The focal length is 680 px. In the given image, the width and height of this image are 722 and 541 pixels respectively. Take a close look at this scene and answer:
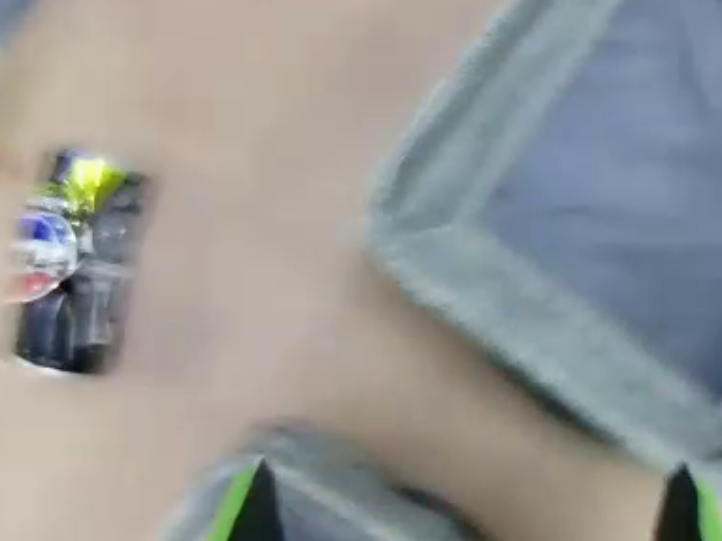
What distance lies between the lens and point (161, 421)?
1.123ft

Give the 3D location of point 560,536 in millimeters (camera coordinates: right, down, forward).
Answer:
(98, 132, 312)

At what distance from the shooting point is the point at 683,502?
4.70 inches

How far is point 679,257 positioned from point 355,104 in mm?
180

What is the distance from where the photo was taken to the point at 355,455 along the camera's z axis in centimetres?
32.9

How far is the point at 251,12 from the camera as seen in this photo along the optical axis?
35.3 cm

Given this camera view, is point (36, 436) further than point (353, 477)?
Yes

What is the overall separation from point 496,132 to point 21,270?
0.790 feet

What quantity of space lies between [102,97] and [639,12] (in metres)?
0.295

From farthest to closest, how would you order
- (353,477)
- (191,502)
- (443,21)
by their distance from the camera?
(443,21) → (353,477) → (191,502)

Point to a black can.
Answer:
[78,259]

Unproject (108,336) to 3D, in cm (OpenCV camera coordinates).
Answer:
(-12.8, 3.1, 32.9)

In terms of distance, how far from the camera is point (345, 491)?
0.264m

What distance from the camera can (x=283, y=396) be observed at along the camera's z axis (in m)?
0.335

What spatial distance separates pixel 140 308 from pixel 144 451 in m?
0.075

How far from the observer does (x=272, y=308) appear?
1.113 feet

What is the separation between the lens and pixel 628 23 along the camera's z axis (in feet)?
1.070

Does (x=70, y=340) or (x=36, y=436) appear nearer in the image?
(x=70, y=340)
